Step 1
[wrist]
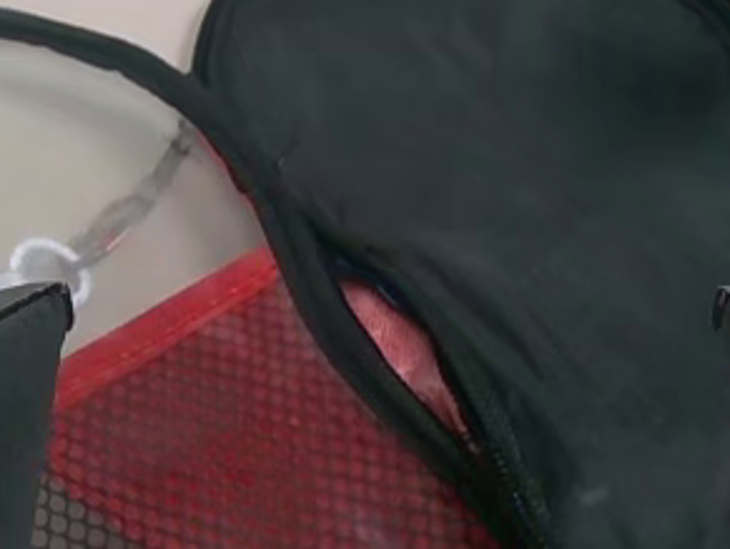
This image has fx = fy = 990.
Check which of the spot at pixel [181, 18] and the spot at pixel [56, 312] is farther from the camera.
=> The spot at pixel [181, 18] lies farther out.
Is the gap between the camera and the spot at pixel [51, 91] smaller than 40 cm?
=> Yes
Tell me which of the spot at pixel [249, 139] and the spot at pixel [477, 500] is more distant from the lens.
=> The spot at pixel [249, 139] is the farther one.
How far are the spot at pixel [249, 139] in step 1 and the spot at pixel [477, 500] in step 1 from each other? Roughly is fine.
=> My estimate is 10 cm.
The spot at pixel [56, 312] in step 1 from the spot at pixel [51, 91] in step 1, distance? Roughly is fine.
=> roughly 17 cm
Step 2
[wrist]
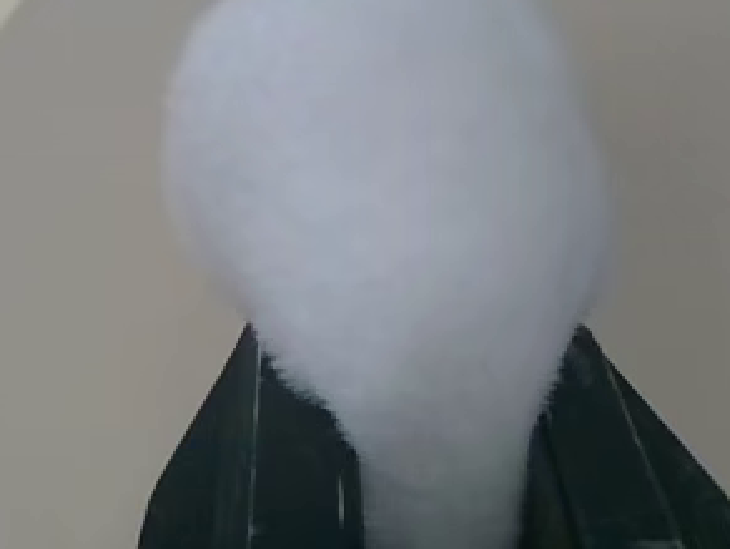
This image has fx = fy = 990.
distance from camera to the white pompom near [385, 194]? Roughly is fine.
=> Looks like 7 cm.
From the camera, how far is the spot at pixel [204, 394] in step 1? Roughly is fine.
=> Somewhere near 19 cm.
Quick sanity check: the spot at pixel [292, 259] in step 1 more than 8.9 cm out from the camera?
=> Yes
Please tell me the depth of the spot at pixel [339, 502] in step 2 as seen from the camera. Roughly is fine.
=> It's about 6 cm away.
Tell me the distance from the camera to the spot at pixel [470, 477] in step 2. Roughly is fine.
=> The depth is 7 cm.
